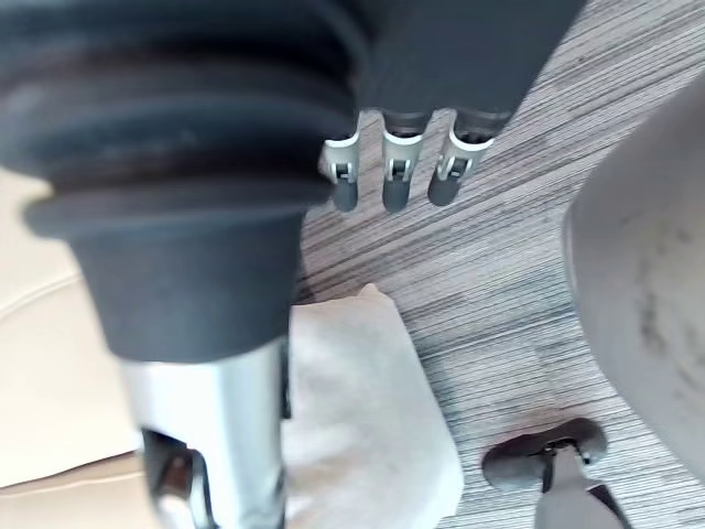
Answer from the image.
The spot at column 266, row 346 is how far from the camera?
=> 6.5 centimeters
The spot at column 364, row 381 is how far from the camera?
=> 35.2 centimeters
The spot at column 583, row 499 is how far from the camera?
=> 32.5 centimeters
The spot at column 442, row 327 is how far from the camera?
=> 56.7 centimeters
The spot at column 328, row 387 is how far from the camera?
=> 32.1 centimeters
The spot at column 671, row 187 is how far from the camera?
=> 6.6 centimeters
